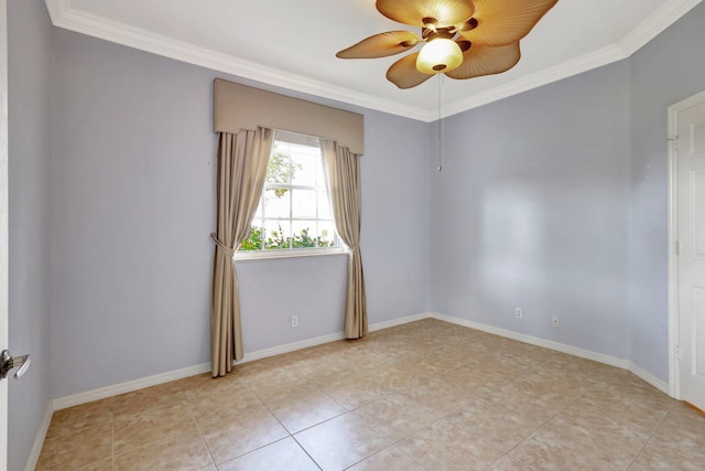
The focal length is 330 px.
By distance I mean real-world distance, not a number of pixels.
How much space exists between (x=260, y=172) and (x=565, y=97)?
10.4 feet

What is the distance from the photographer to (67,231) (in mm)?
2430

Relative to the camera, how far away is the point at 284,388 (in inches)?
106

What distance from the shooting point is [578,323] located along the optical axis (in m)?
3.29

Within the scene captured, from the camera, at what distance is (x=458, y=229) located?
4.37m

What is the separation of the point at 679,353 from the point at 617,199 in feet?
4.41

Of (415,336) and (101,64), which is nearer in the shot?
(101,64)

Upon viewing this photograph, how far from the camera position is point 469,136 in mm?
4203

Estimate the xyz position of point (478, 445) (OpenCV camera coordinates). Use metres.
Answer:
(0.76, 1.26, 1.97)

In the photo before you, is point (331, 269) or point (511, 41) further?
point (331, 269)

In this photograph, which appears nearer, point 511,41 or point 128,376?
point 511,41

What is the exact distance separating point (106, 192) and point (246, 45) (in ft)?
5.52

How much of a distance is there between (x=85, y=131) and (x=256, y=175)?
1308 mm

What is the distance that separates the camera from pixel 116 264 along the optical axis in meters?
2.61

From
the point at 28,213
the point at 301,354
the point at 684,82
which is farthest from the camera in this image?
the point at 301,354

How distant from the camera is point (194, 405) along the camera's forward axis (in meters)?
2.43

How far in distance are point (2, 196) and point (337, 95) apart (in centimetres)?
330

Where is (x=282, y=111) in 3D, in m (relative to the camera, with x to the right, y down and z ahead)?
(-0.71, -1.26, 3.34)

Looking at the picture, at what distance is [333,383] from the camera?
9.11ft

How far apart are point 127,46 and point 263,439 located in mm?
3115

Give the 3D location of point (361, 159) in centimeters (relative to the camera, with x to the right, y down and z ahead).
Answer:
(12, -94, 404)

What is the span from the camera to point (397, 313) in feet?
14.4

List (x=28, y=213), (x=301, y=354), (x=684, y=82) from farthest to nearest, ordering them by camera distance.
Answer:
1. (x=301, y=354)
2. (x=684, y=82)
3. (x=28, y=213)
